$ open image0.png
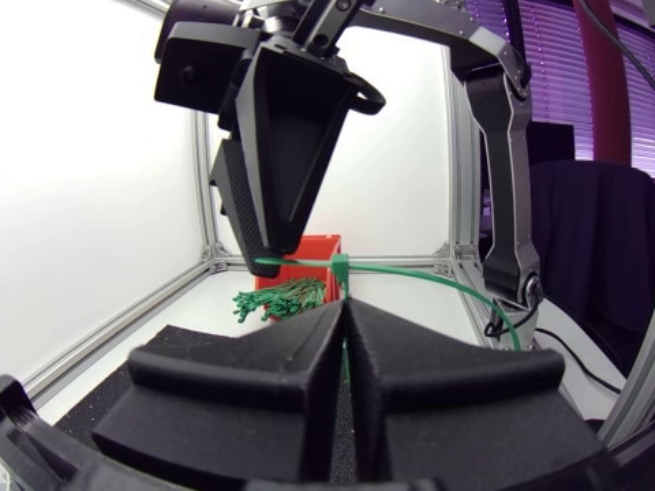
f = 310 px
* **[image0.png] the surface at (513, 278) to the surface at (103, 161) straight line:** 30.2 in
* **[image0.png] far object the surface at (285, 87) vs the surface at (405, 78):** the surface at (405, 78)
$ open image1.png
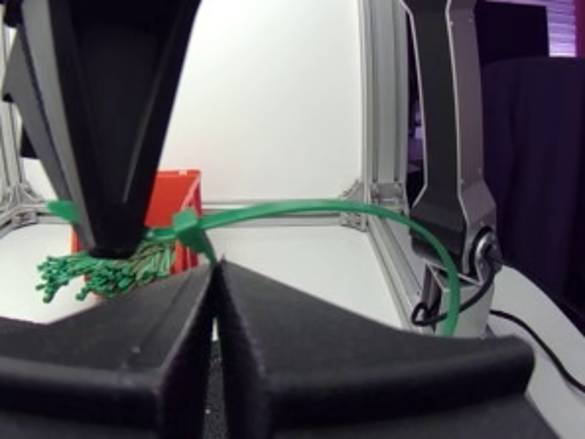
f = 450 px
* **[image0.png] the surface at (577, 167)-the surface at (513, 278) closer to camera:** the surface at (513, 278)
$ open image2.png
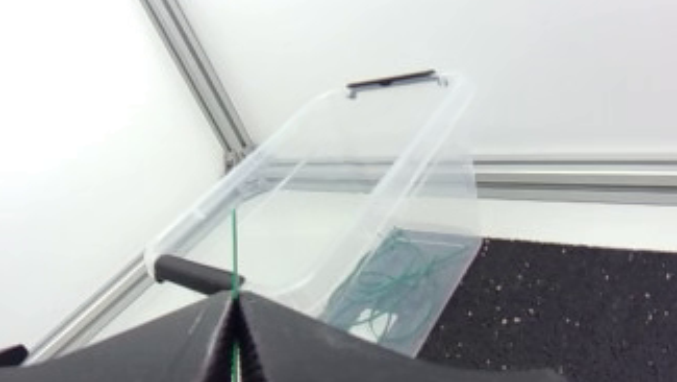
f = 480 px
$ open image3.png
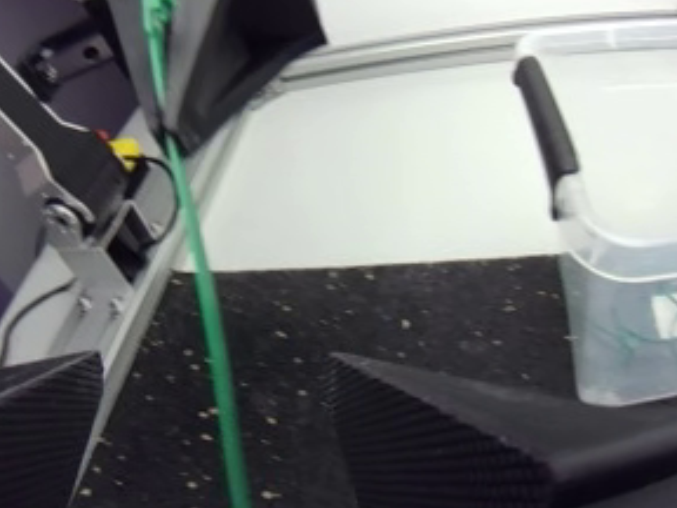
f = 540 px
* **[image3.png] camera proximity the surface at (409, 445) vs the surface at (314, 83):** the surface at (409, 445)
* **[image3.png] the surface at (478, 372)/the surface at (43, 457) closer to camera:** the surface at (43, 457)
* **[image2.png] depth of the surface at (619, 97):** 17.2 in
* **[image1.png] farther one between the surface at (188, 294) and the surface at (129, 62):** the surface at (129, 62)
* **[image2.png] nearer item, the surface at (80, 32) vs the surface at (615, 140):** the surface at (615, 140)
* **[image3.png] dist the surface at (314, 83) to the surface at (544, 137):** 21.2 in
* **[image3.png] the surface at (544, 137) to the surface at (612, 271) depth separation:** 1.8 in
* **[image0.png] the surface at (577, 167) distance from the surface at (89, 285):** 51.0 in
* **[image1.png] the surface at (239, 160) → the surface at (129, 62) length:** 27.9 in
